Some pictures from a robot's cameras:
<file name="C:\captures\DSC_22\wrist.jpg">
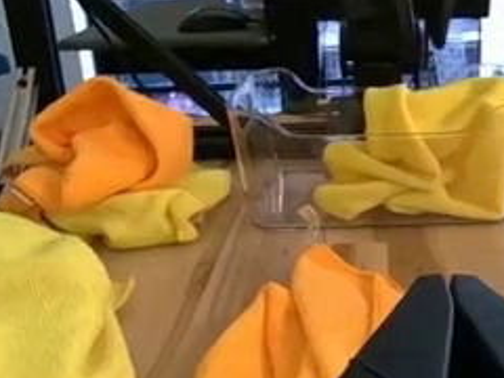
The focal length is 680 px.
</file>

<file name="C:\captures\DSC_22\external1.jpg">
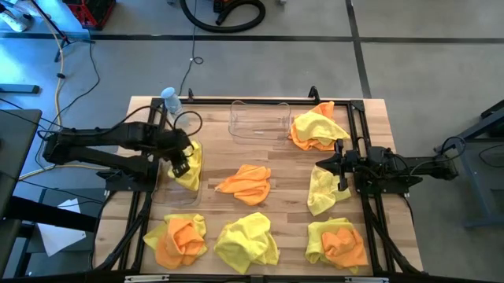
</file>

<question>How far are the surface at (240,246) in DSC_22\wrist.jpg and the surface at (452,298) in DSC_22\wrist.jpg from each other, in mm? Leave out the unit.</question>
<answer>478</answer>
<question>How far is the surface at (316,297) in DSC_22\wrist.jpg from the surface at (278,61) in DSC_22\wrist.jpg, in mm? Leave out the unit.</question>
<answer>866</answer>
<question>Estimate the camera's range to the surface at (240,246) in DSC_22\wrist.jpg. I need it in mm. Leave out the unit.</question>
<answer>568</answer>
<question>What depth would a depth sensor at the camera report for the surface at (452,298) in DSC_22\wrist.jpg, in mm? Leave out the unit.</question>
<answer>92</answer>
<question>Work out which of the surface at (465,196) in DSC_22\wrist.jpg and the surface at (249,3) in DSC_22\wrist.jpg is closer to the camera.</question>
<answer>surface at (465,196) in DSC_22\wrist.jpg</answer>
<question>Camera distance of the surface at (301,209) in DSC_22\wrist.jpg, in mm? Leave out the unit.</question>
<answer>601</answer>
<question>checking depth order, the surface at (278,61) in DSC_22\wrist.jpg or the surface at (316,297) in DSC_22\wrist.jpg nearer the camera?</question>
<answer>surface at (316,297) in DSC_22\wrist.jpg</answer>
